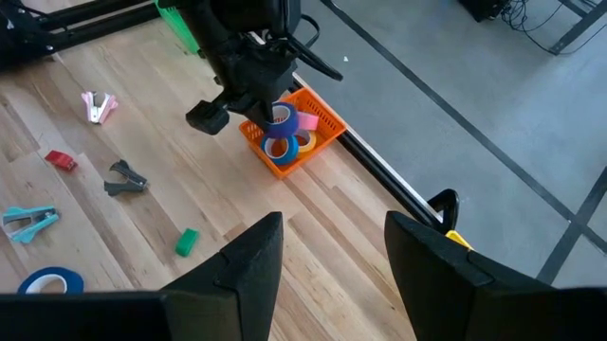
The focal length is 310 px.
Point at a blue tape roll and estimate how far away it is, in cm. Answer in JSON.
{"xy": [283, 159], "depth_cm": 51.2}
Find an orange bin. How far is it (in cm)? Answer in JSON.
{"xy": [306, 100], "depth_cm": 57.1}
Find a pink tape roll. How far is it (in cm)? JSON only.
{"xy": [308, 119], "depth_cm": 54.0}
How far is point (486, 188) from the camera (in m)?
1.679
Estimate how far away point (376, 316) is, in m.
0.463
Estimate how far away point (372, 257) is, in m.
0.504
